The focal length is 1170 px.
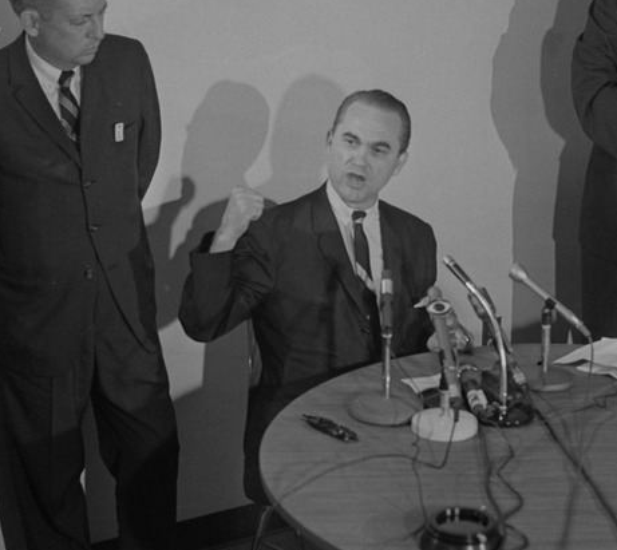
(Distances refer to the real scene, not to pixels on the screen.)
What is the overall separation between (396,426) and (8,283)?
0.85m

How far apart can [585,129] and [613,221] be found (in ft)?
0.66

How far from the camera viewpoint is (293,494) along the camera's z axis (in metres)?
2.27

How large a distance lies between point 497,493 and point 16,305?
105 centimetres

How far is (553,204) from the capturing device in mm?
2417

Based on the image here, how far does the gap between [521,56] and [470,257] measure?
426 millimetres

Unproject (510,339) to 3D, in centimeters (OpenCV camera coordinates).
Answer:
(42, 13, 244)

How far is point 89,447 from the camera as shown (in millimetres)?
2548

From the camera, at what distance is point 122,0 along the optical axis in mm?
2355

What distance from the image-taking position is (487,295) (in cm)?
243

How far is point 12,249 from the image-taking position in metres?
2.45

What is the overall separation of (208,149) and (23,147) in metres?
0.38

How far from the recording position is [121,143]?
7.94 feet

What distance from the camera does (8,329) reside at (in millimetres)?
2479

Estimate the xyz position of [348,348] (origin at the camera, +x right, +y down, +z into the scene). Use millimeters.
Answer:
(84, 152, 2452)

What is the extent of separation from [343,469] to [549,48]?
3.07 ft

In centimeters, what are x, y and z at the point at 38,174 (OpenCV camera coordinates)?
(-56, -21, 242)

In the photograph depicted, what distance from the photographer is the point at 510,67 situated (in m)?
2.37
